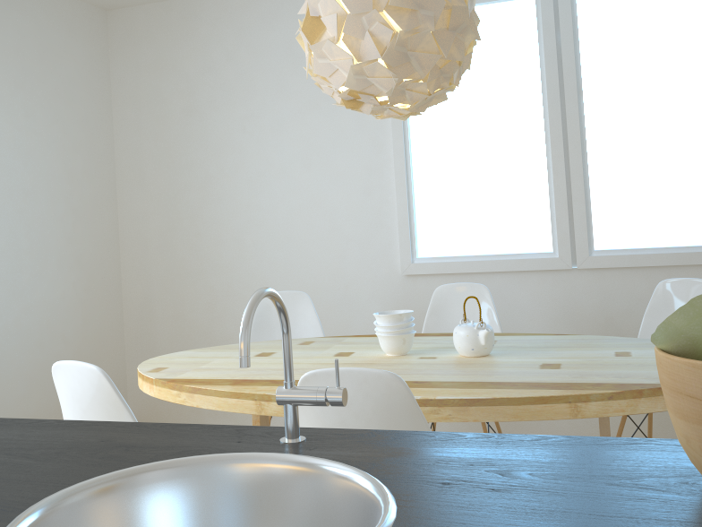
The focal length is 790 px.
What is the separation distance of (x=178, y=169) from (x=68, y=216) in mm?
743

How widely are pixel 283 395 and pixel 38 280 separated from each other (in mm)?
3666

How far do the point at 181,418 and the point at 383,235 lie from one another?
1769 mm

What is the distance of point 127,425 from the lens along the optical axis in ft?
4.04

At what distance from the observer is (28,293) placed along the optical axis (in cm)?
429

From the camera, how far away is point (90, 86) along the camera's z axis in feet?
15.9

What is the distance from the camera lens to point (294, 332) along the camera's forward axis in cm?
393

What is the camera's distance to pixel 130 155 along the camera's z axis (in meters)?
5.06

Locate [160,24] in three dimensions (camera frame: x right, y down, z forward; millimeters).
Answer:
(-1221, -1529, 4935)

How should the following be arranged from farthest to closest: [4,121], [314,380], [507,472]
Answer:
1. [4,121]
2. [314,380]
3. [507,472]

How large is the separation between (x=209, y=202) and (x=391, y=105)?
2.48 meters

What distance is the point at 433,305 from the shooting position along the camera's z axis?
3.85 metres

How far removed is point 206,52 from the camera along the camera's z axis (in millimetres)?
4855

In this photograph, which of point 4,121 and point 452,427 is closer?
point 4,121

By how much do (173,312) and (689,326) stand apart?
14.7ft

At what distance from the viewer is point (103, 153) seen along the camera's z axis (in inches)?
196

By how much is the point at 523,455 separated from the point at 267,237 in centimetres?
392

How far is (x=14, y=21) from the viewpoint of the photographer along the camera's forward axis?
4197 millimetres

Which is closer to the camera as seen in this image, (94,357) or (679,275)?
(679,275)

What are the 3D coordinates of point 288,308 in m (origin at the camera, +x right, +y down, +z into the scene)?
(-0.31, 0.22, 3.94)

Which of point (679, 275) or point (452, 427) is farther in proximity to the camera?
point (452, 427)

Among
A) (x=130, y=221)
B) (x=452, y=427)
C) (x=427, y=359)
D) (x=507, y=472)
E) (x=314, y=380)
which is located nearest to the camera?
(x=507, y=472)

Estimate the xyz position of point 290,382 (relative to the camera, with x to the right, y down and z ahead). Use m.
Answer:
(-0.08, 0.16, 1.09)
